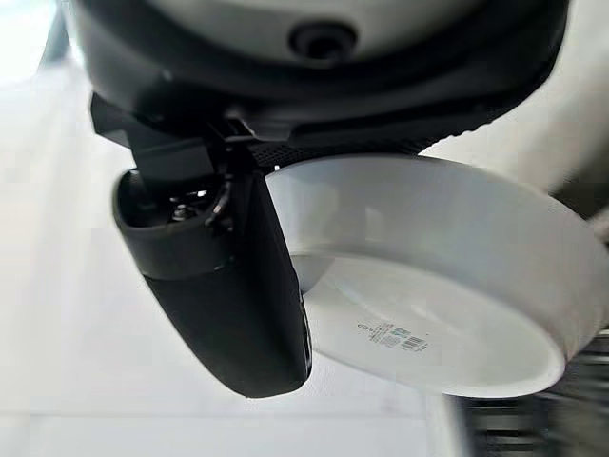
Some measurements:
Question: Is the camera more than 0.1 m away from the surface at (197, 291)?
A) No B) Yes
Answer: A)

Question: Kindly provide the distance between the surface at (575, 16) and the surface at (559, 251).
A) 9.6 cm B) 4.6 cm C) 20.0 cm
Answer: A)

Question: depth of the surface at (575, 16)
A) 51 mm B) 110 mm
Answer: B)

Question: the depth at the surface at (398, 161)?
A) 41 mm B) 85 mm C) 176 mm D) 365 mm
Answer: B)

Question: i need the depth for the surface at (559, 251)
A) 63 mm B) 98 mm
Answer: B)

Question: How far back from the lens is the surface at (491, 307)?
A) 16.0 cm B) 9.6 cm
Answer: B)

